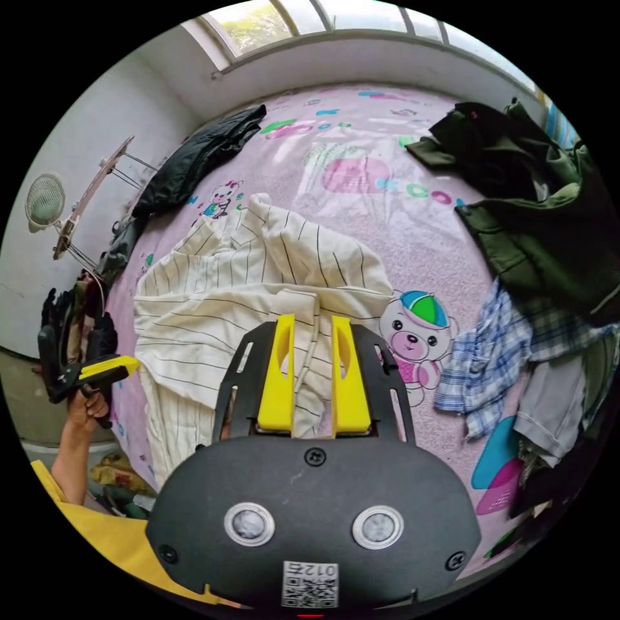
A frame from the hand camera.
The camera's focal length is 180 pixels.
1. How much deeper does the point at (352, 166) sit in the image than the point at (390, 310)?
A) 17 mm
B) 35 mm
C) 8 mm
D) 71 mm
D
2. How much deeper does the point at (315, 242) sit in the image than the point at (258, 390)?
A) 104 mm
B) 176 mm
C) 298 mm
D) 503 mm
A
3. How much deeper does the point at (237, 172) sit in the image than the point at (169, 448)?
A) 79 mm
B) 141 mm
B
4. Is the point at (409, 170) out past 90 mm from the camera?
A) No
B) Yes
B
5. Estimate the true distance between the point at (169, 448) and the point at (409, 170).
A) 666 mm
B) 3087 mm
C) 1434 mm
A
